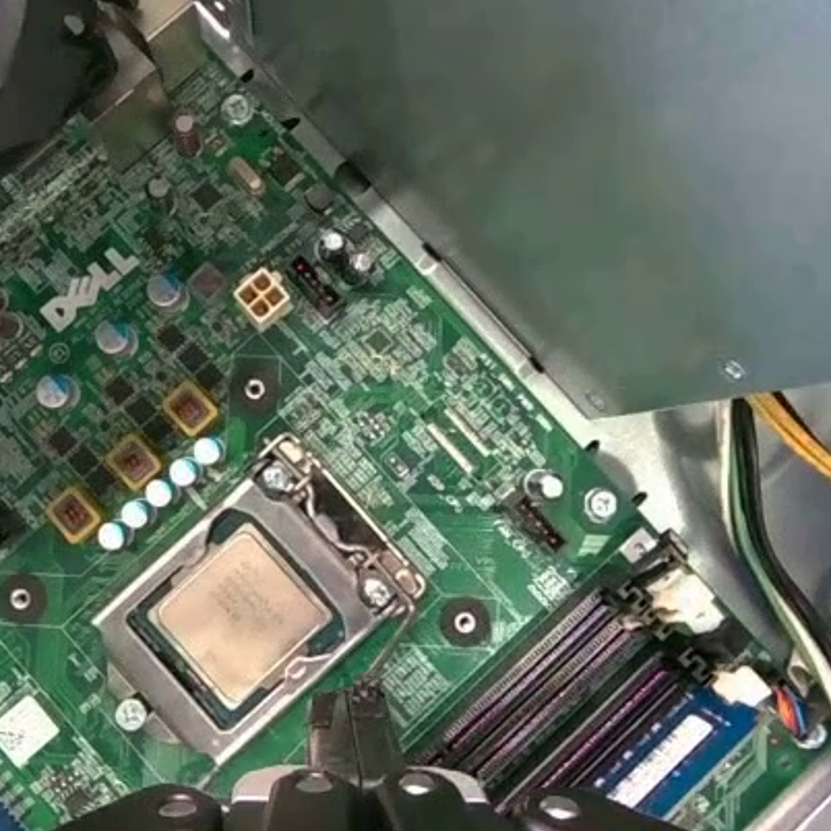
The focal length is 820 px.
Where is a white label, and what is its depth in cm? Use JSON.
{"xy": [21, 730], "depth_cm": 19.3}
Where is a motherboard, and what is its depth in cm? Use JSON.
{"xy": [178, 468], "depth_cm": 19.1}
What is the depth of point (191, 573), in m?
0.19
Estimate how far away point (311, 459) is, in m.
0.20
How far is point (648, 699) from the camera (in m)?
0.19
